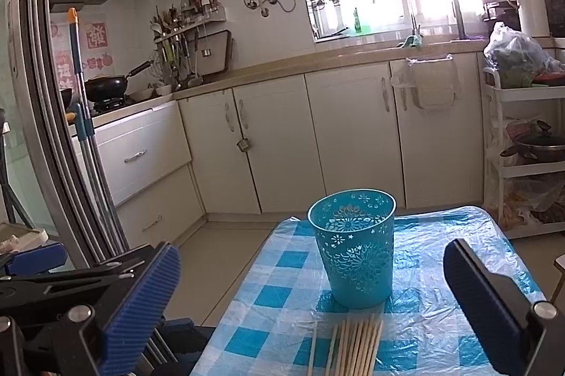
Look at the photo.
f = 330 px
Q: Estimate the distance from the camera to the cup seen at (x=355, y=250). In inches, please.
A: I'd say 16.5 inches.
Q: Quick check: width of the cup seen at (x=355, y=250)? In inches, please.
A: Roughly 4.3 inches.
